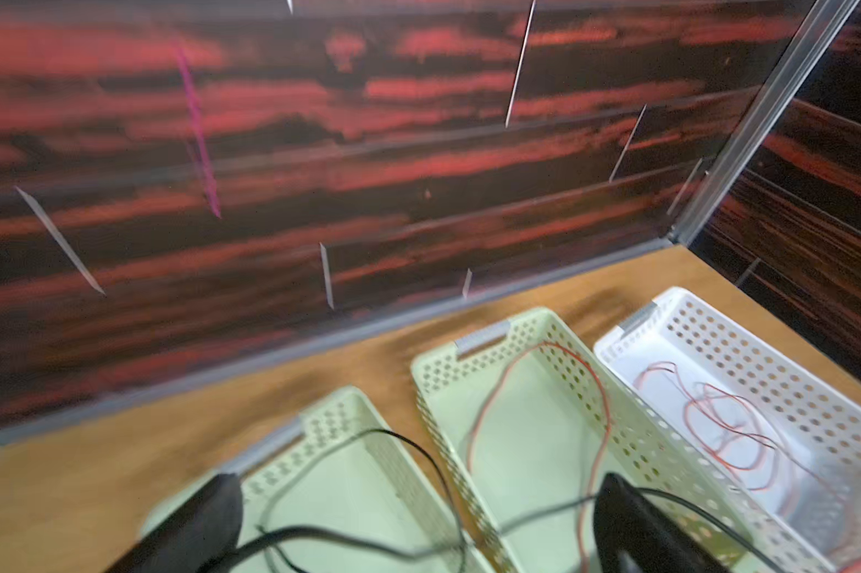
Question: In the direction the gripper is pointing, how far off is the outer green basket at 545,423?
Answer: 0.282 m.

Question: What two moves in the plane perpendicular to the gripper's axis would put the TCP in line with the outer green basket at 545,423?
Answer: Right: 0.170 m; down: 0.266 m.

